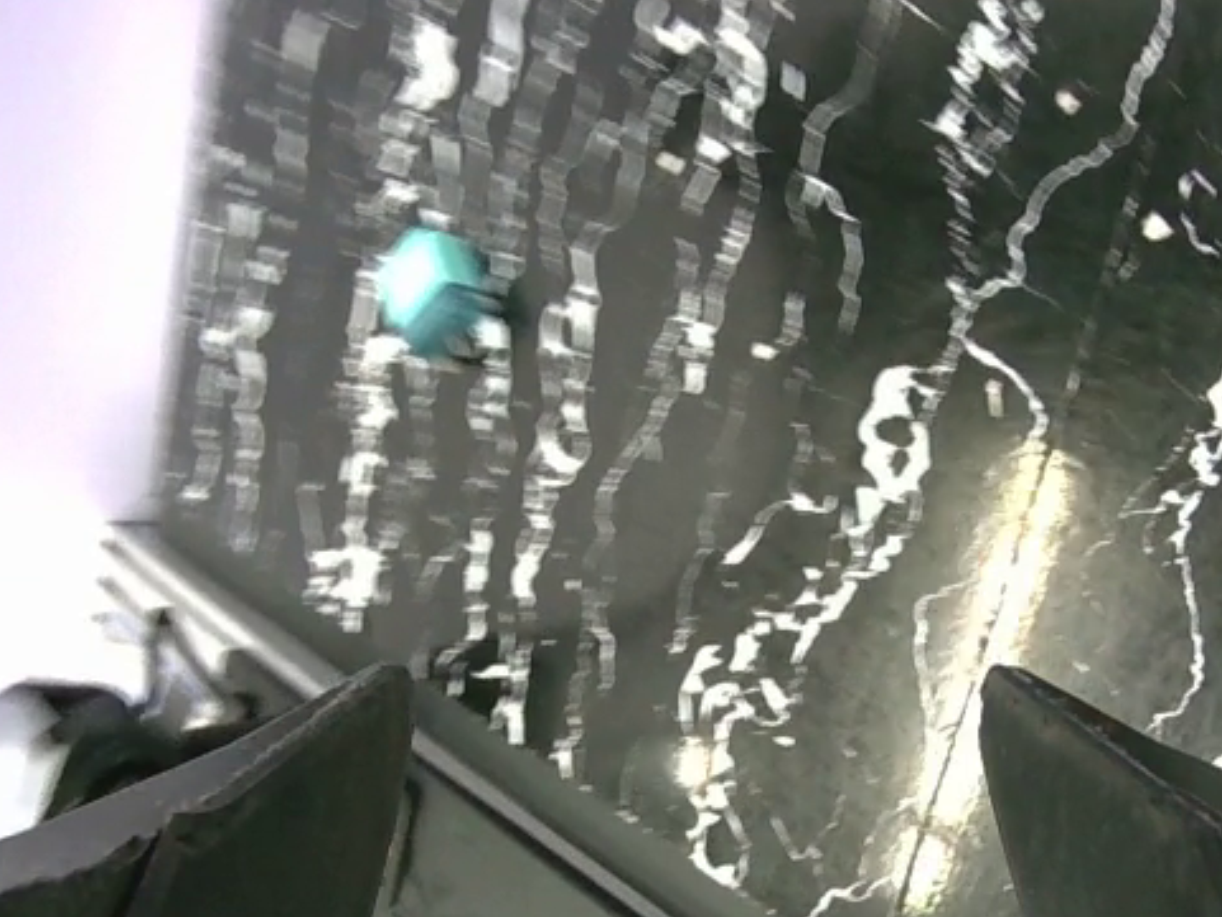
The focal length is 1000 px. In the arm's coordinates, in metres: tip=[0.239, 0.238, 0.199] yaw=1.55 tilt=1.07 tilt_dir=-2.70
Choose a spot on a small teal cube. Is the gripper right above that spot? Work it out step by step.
Small teal cube: at (430, 283)
Where the gripper would land: (1098, 642)
Gap right in the picture ≈ -0.275 m
Gap up in the picture ≈ 0.154 m
Picture right, in the arm's axes = (cos(yaw), sin(yaw)) = (cos(1.55), sin(1.55)) = (0.021, 1.000)
Picture up, in the arm's axes = (-sin(yaw), cos(yaw)) = (-1.000, 0.021)
Move = gap right · picture right + gap up · picture up = -0.275 · (0.021, 1.000) + 0.154 · (-1.000, 0.021) = (-0.160, -0.272) m
Goal = tip + move = (0.239, 0.238) + (-0.160, -0.272) = (0.079, -0.034) m
Length of the move = √((-0.160)² + (-0.272)²) = 0.316 m
Lined up (within 0.02 m)? 0.316 ≥ 0.02, so no
